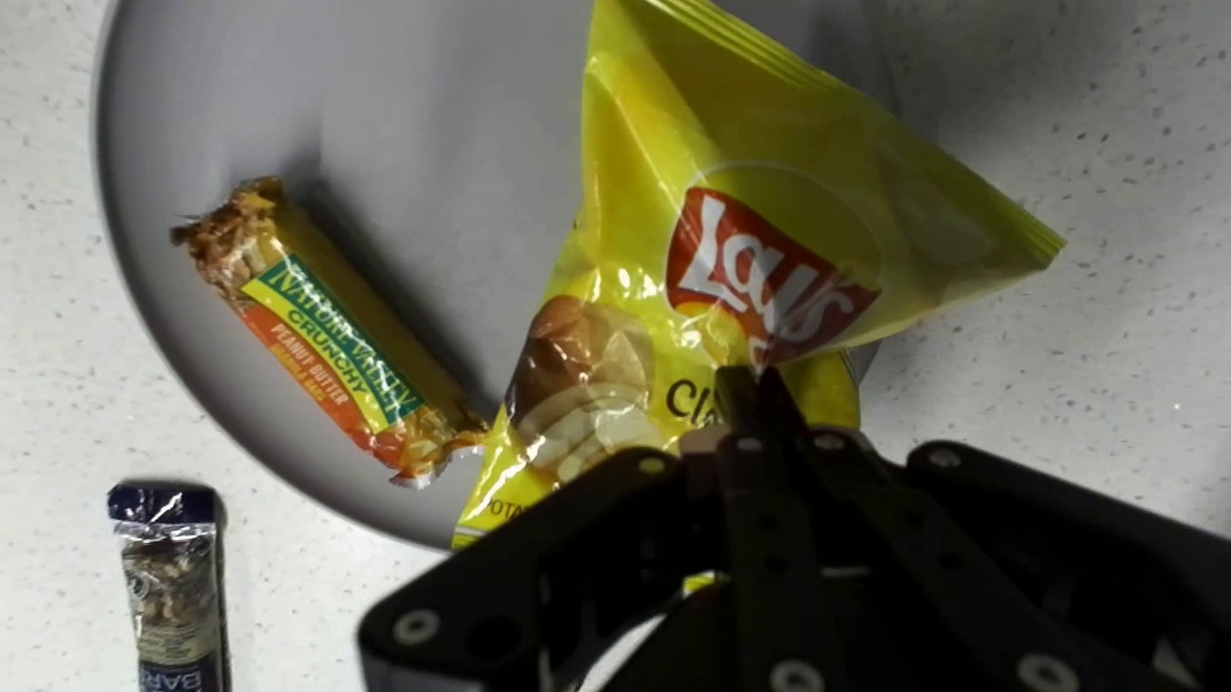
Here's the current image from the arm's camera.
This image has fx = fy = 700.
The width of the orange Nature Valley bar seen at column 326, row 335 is 1.6 inches.
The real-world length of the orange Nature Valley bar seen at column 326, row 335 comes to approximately 4.6 inches.
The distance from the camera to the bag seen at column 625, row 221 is 6.3 inches.
